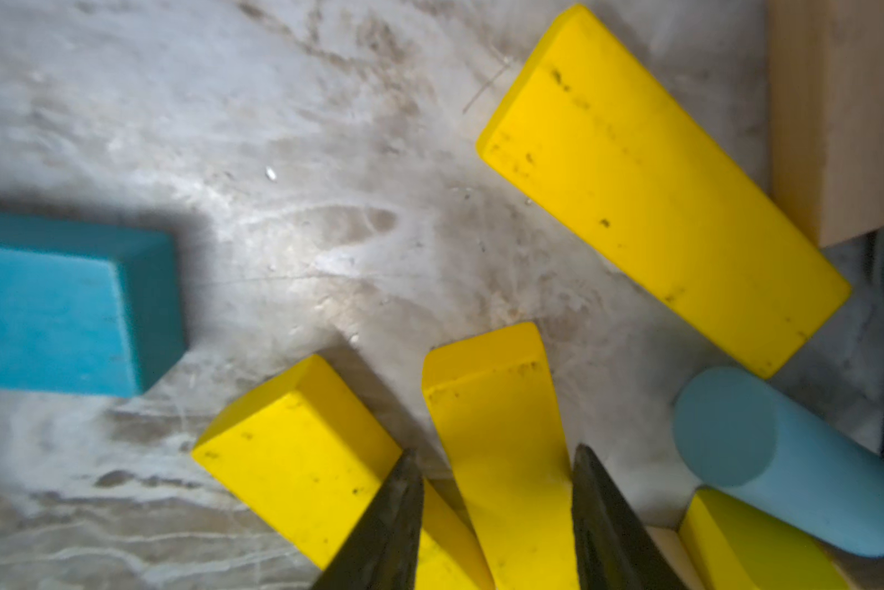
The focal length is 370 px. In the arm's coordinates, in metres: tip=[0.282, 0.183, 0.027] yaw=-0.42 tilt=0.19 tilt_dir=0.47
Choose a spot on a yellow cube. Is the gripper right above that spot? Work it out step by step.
Yellow cube: pixel (486, 378)
Going straight down, the gripper lands at: (500, 468)
Gap right in the image ≈ -0.003 m
Gap up in the image ≈ 0.027 m
Image right, in the arm's axes = (cos(yaw), sin(yaw)) = (cos(-0.42), sin(-0.42)) = (0.913, -0.408)
Image up, in the arm's axes = (-sin(yaw), cos(yaw)) = (0.408, 0.913)
Move = gap right * image right + gap up * image up = -0.003 * (0.913, -0.408) + 0.027 * (0.408, 0.913) = (0.008, 0.026) m
Target = tip + move = (0.282, 0.183) + (0.008, 0.026) = (0.290, 0.209) m
Distance to move = sqrt(0.008^2 + 0.026^2) = 0.027 m
Lined up (within 0.02 m)? 0.027 >= 0.02, so no
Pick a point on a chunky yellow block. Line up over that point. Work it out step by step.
Chunky yellow block: pixel (589, 137)
Going straight down, the gripper lands at: (500, 468)
Gap right in the image ≈ 0.016 m
Gap up in the image ≈ 0.075 m
Image right, in the arm's axes = (cos(yaw), sin(yaw)) = (cos(-0.42), sin(-0.42)) = (0.913, -0.408)
Image up, in the arm's axes = (-sin(yaw), cos(yaw)) = (0.408, 0.913)
Move = gap right * image right + gap up * image up = 0.016 * (0.913, -0.408) + 0.075 * (0.408, 0.913) = (0.045, 0.062) m
Target = tip + move = (0.282, 0.183) + (0.045, 0.062) = (0.327, 0.245) m
Distance to move = sqrt(0.045^2 + 0.062^2) = 0.077 m
Lined up before moving (within 0.02 m)? 0.077 >= 0.02, so no
